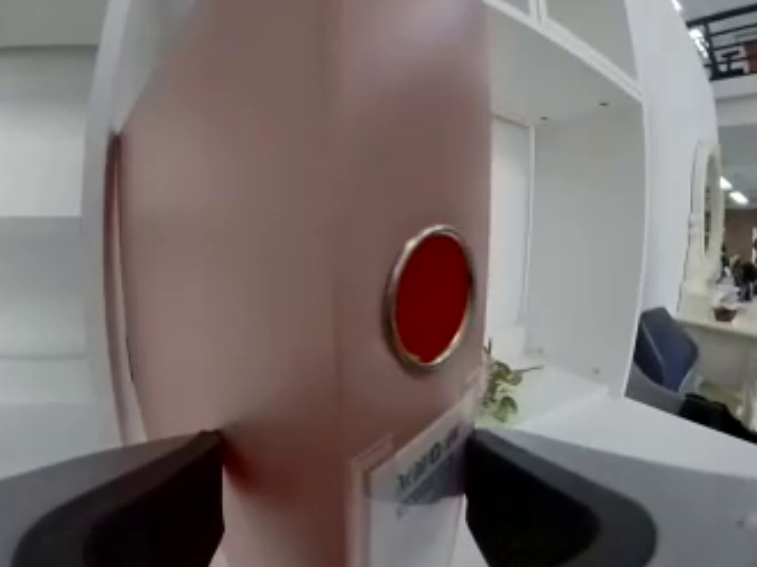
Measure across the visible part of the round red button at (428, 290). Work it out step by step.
True size ≈ 2.5 cm
Endpoints: (428, 228), (428, 370)
Size in pixels = 370 - 228 = 142 px
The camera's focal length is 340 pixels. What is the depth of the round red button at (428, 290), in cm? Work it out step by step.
Depth = focal length * true size / size in pixels = 340 * 2.5 / 142 = 6.0 cm
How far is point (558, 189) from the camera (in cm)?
61.4
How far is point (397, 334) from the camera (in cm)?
5.4
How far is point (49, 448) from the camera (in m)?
0.289
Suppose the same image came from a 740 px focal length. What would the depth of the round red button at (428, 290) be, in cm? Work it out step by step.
Depth = focal length * true size / size in pixels = 740 * 2.5 / 142 = 13.0 cm
